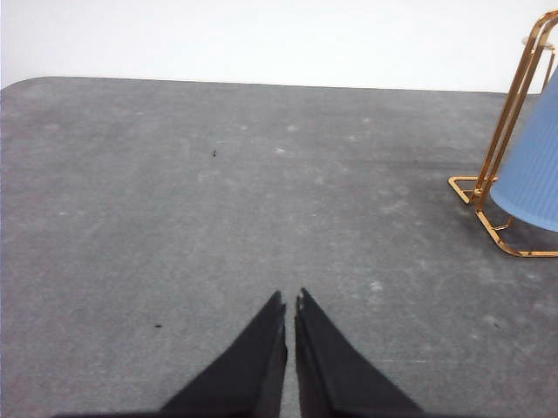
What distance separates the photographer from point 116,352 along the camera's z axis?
235 millimetres

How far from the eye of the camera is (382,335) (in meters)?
0.253

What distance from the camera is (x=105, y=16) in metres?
0.640

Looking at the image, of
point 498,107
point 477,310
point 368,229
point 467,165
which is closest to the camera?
point 477,310

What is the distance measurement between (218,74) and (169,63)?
0.273 ft

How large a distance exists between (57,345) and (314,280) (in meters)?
0.168

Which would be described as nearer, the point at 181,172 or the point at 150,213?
the point at 150,213

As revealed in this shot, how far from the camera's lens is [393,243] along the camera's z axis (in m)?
0.334

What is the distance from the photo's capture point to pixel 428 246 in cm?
33.2

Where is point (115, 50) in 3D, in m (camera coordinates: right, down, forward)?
(-0.293, -0.266, 0.668)

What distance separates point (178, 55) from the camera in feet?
2.211

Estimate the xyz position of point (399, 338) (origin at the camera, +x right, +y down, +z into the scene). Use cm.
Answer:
(6.9, 8.2, 25.2)

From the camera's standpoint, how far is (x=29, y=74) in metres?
0.686

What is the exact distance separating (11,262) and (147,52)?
483mm

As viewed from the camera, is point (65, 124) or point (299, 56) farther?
point (299, 56)

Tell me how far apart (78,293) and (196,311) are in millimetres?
84

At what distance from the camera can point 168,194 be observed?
1.258ft

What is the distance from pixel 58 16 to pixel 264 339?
73.9cm

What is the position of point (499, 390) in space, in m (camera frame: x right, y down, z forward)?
(0.117, 0.103, 0.224)

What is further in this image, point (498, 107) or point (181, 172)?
point (498, 107)

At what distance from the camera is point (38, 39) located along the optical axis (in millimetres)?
656

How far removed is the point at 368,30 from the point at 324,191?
38.9cm

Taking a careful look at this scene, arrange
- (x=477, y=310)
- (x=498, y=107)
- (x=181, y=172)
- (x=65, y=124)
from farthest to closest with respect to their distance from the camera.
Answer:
(x=498, y=107), (x=65, y=124), (x=181, y=172), (x=477, y=310)
